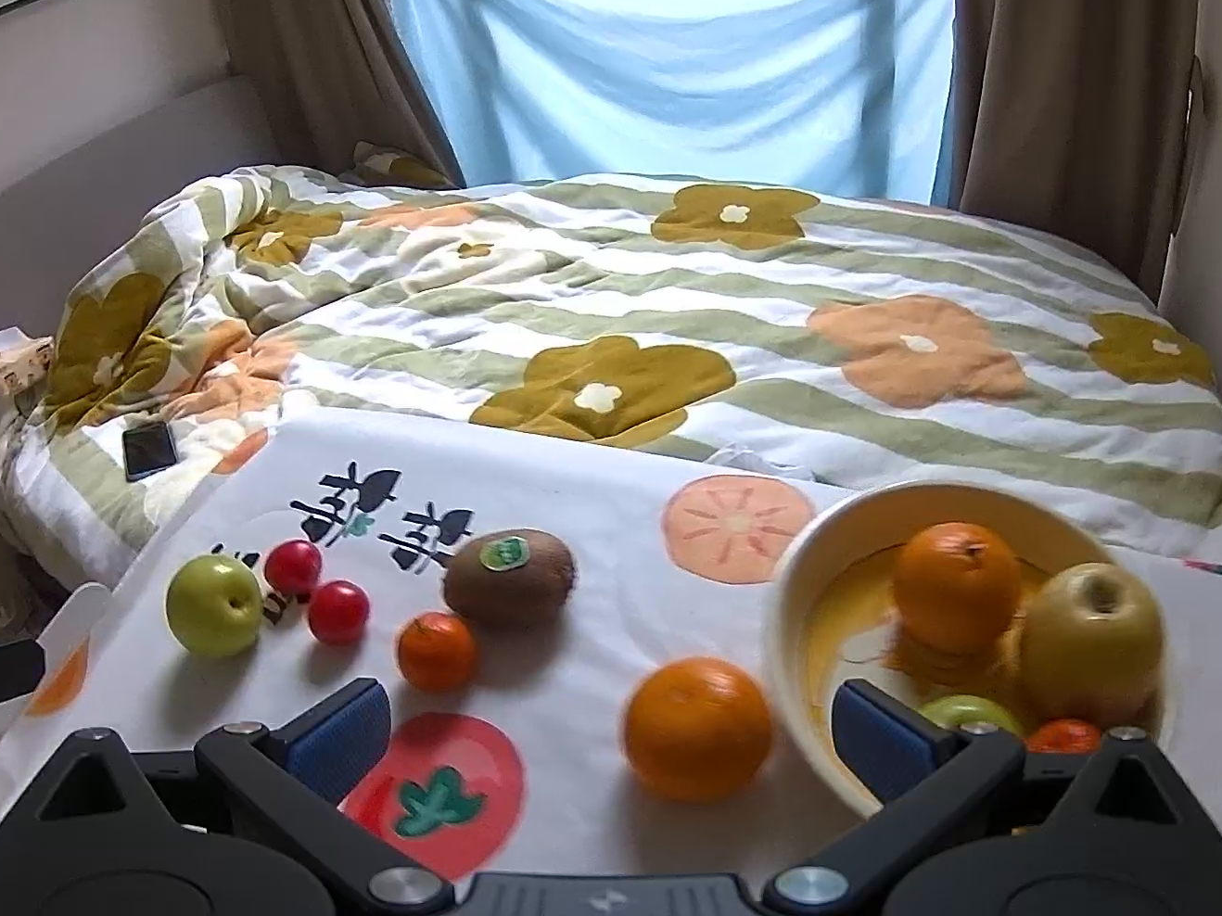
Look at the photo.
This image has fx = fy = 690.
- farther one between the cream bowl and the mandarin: The cream bowl
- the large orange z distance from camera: 23.7 centimeters
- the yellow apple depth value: 22.1 centimeters
